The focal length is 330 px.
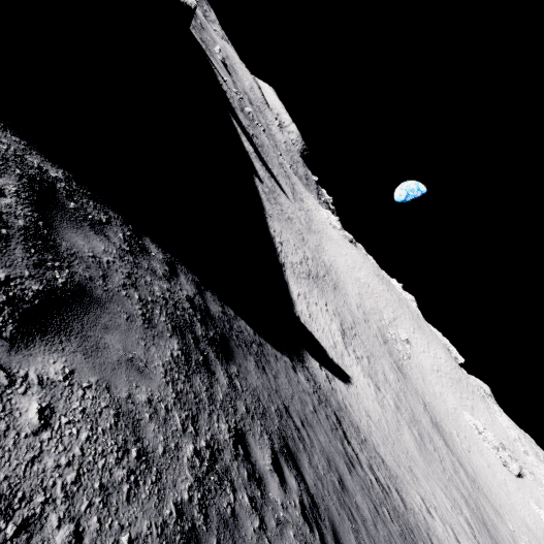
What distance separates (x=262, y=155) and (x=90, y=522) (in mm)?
73655

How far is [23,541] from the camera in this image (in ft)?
5.34

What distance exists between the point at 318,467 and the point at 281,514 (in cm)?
389

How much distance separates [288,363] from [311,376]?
16.8ft

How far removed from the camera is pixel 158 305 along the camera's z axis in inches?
194

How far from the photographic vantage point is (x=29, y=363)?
2310 millimetres

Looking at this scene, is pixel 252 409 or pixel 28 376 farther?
pixel 252 409

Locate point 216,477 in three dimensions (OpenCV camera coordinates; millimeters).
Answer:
(-604, 2250, 3458)

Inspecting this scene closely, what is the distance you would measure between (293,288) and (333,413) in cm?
1876

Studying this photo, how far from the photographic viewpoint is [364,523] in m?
8.20

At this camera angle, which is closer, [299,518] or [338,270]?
[299,518]

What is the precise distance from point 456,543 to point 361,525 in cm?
1934

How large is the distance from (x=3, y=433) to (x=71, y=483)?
0.51 meters

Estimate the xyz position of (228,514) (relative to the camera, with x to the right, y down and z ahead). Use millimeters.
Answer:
(-442, 2500, 3227)

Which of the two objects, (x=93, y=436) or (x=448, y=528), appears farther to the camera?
(x=448, y=528)

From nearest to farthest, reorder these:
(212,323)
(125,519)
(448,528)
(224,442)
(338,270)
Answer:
(125,519) → (224,442) → (212,323) → (448,528) → (338,270)

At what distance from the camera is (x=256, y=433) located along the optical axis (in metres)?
5.27

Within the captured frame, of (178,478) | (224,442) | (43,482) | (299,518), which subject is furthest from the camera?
(299,518)

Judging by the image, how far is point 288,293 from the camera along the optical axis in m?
32.5

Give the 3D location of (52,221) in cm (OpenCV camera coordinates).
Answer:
(-238, -53, 368)

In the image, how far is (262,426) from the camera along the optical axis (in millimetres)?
5704

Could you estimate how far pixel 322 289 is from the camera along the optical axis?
4484 cm

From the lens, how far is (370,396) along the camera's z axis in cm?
3179
